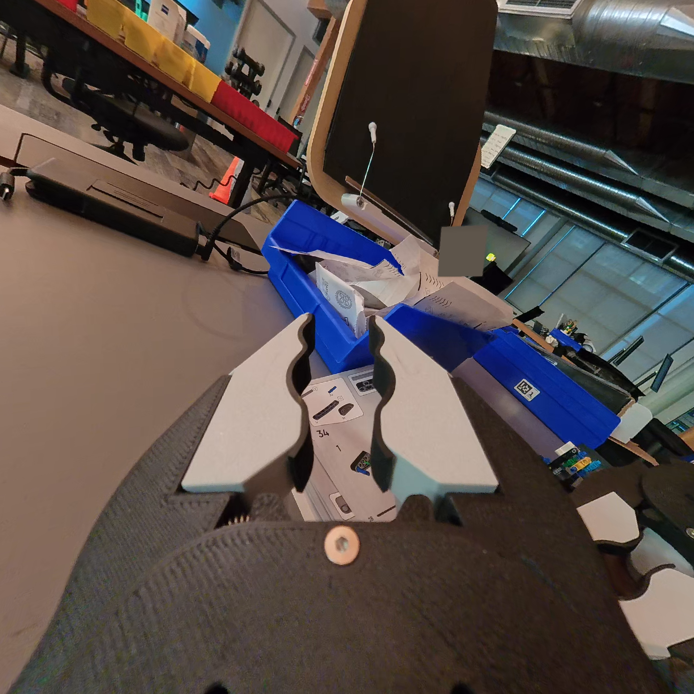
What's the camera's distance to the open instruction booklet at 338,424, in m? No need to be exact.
0.24 m.
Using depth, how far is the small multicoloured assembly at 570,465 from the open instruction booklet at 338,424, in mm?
355 mm.
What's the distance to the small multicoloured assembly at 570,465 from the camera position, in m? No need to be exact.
0.39 m.
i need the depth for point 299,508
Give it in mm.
167 mm.
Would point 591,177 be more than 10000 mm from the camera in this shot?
No.
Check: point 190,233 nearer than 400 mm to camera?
Yes.
